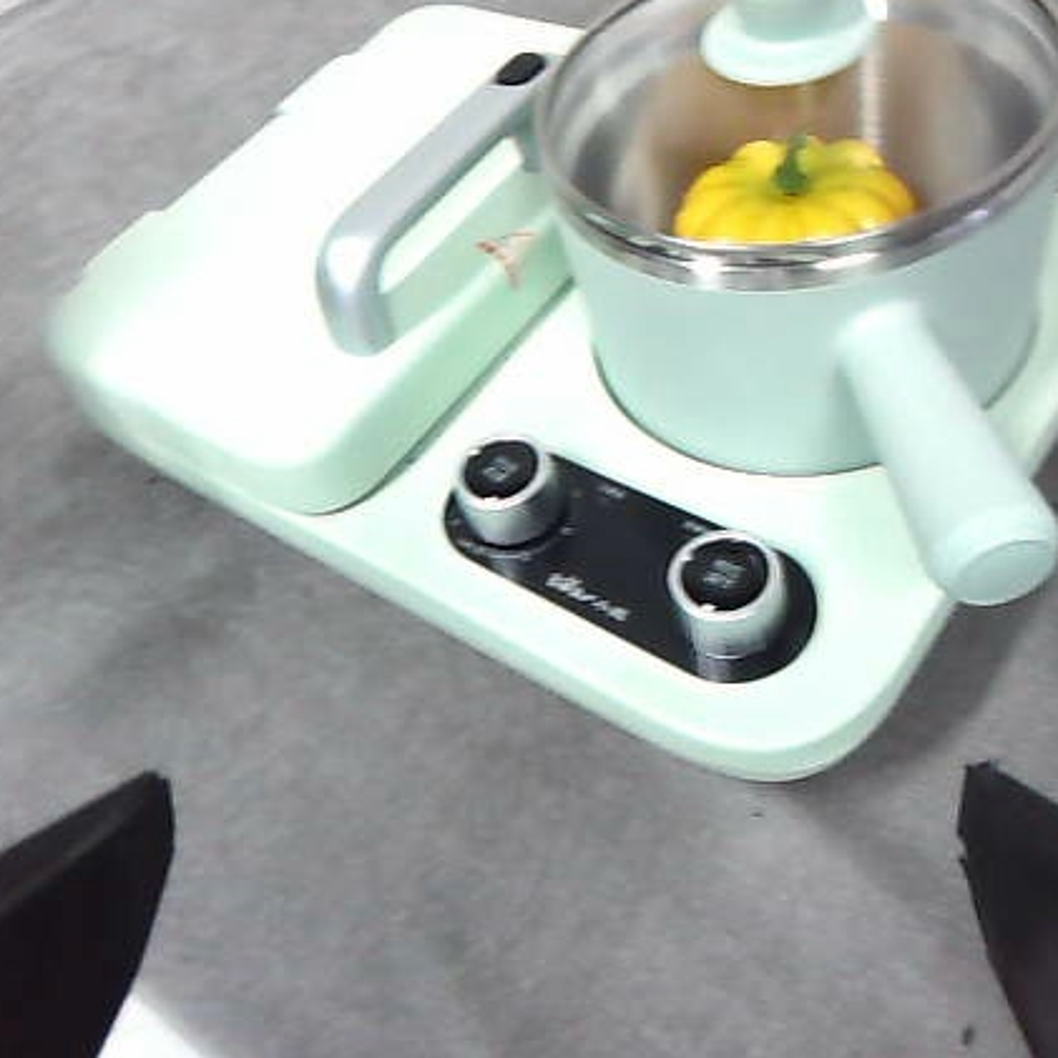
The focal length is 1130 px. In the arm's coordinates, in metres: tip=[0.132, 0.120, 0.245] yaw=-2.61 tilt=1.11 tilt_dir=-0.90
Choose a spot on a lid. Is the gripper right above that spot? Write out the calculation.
Lid: pixel (810, 8)
Spot straight below the gripper: below the picture
Gap right in the picture ≈ 0.056 m
Gap up in the picture ≈ 0.257 m
Picture right, in the arm's axes = (cos(yaw), sin(yaw)) = (cos(-2.61), sin(-2.61)) = (-0.862, -0.507)
Picture up, in the arm's axes = (-sin(yaw), cos(yaw)) = (0.507, -0.862)
Move = gap right · picture right + gap up · picture up = 0.056 · (-0.862, -0.507) + 0.257 · (0.507, -0.862) = (0.082, -0.250) m
Target = tip + move = (0.132, 0.120) + (0.082, -0.250) = (0.214, -0.130) m
Length of the move = √(0.082² + (-0.250)²) = 0.263 m
Lined up (within 0.02 m)? 0.263 ≥ 0.02, so no
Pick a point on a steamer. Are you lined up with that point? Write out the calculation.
Steamer: pixel (795, 360)
Spot straight below the gripper: below the picture
Gap right in the picture ≈ 0.038 m
Gap up in the picture ≈ 0.192 m
Picture right, in the arm's axes = (cos(yaw), sin(yaw)) = (cos(-2.61), sin(-2.61)) = (-0.862, -0.507)
Picture up, in the arm's axes = (-sin(yaw), cos(yaw)) = (0.507, -0.862)
Move = gap right · picture right + gap up · picture up = 0.038 · (-0.862, -0.507) + 0.192 · (0.507, -0.862) = (0.065, -0.185) m
Target = tip + move = (0.132, 0.120) + (0.065, -0.185) = (0.197, -0.065) m
Length of the move = √(0.065² + (-0.185)²) = 0.196 m
Lined up (within 0.02 m)? 0.196 ≥ 0.02, so no
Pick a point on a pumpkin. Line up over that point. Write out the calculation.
Pumpkin: pixel (795, 192)
Spot straight below the gripper: below the picture
Gap right in the picture ≈ 0.048 m
Gap up in the picture ≈ 0.275 m
Picture right, in the arm's axes = (cos(yaw), sin(yaw)) = (cos(-2.61), sin(-2.61)) = (-0.862, -0.507)
Picture up, in the arm's axes = (-sin(yaw), cos(yaw)) = (0.507, -0.862)
Move = gap right · picture right + gap up · picture up = 0.048 · (-0.862, -0.507) + 0.275 · (0.507, -0.862) = (0.098, -0.261) m
Target = tip + move = (0.132, 0.120) + (0.098, -0.261) = (0.230, -0.141) m
Length of the move = √(0.098² + (-0.261)²) = 0.279 m
Lined up before moving (within 0.02 m)? 0.279 ≥ 0.02, so no
